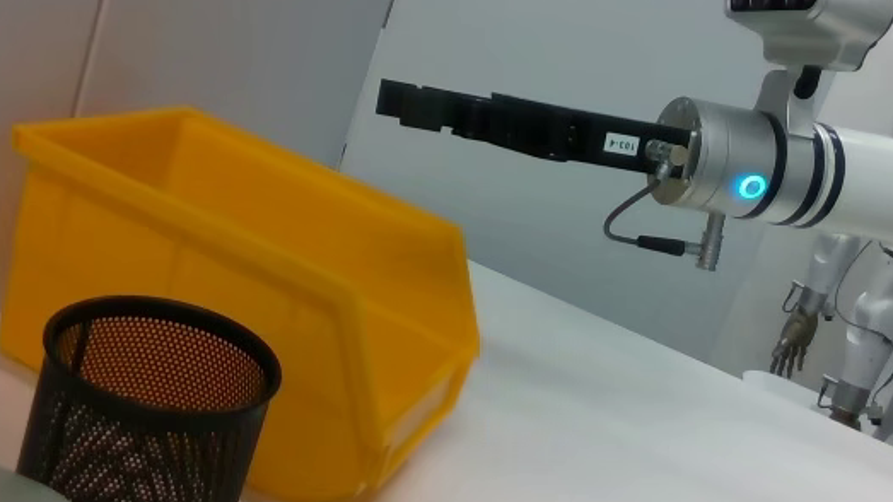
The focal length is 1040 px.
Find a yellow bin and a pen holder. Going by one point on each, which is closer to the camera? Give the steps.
Yellow bin: pixel (256, 286), depth: about 45.9 cm
Pen holder: pixel (161, 431), depth: about 34.0 cm
Depths: 34.0 < 45.9
Answer: pen holder
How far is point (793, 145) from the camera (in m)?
0.52
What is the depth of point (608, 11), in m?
0.91
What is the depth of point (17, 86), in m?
0.51
